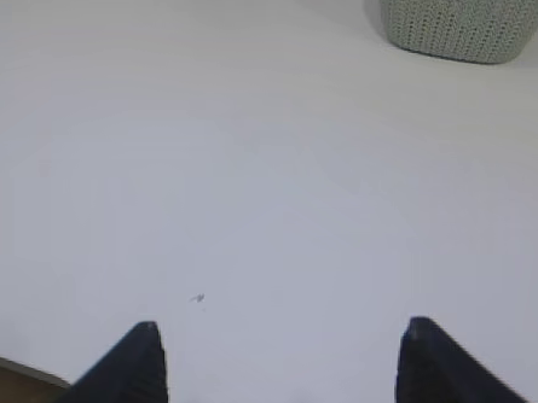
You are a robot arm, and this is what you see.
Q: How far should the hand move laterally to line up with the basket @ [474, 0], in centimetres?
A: 16.2 cm right
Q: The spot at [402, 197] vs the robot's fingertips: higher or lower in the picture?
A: Higher
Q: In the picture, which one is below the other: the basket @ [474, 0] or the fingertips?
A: The fingertips
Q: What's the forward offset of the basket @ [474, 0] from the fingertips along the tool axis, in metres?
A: About 0.396 m
